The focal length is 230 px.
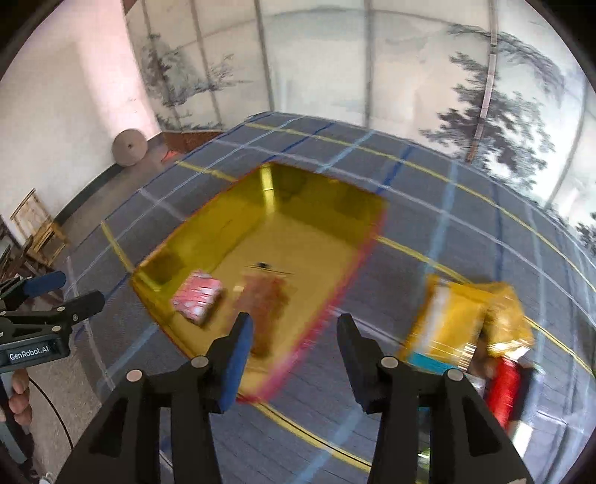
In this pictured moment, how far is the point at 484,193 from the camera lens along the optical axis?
1.019 feet

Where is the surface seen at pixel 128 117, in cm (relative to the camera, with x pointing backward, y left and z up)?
(-181.8, 198.4, 169.0)

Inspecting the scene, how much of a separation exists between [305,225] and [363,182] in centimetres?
13.1

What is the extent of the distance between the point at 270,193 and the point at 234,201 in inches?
2.40

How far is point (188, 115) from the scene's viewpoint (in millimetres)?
1376

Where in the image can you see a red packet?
[504, 383]

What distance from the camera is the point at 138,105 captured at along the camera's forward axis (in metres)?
1.846

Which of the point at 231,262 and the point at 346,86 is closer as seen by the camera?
the point at 231,262

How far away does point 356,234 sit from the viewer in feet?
0.873

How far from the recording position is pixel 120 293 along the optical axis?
236 mm

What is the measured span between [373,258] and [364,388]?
19.3 centimetres

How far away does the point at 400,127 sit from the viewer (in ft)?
2.593

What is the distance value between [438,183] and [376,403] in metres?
0.394

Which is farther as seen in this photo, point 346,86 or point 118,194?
point 118,194

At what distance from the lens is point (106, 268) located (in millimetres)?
265

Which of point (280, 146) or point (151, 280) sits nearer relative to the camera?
point (151, 280)

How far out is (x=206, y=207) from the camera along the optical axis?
9.68 inches

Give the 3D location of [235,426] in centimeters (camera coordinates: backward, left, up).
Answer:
(-14.8, 4.9, -14.1)
